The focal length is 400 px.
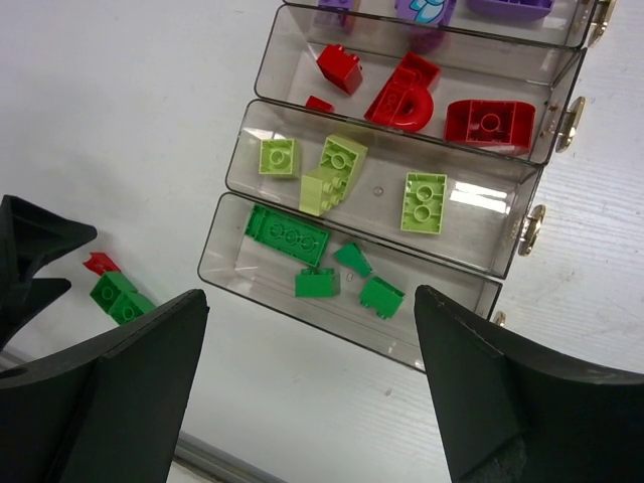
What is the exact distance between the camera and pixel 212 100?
39.8 cm

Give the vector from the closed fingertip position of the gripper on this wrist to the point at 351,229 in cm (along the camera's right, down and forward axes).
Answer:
(2.9, -3.2, 19.3)

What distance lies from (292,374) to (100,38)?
41.9 cm

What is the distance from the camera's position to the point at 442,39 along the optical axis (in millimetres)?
296

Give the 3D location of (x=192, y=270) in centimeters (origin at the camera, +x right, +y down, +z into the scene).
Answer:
(-13.2, 2.6, 40.0)

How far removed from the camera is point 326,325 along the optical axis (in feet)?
1.186

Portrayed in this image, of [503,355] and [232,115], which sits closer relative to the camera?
[503,355]

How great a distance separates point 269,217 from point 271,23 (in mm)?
192

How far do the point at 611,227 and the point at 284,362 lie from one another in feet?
0.964

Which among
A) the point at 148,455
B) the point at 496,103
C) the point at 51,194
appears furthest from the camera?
the point at 51,194

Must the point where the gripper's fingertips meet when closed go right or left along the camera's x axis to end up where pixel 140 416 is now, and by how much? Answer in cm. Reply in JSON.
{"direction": "left", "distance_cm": 3.9}

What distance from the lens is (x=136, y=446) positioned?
9.3 cm

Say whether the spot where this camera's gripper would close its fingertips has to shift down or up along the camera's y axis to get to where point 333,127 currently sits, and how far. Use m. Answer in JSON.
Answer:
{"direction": "up", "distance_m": 0.115}

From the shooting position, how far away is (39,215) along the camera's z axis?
34.7cm

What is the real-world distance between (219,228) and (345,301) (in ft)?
0.432

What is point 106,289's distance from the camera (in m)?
0.406

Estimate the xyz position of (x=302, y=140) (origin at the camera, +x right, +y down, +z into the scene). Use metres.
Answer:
(-0.020, -0.097, 0.370)

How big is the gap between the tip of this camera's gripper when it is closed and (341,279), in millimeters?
210

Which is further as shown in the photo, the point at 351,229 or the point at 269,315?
the point at 269,315

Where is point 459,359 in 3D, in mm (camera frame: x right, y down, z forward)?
(34, 29, 99)

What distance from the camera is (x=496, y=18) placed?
0.325 m

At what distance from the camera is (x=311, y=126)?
346 mm

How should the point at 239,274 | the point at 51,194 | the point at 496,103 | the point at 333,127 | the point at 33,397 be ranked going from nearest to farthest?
the point at 33,397
the point at 496,103
the point at 333,127
the point at 239,274
the point at 51,194

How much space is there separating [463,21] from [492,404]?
34.7 cm

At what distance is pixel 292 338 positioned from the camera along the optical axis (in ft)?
1.215

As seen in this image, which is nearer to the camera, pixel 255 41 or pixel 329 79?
pixel 329 79

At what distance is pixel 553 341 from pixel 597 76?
210 mm
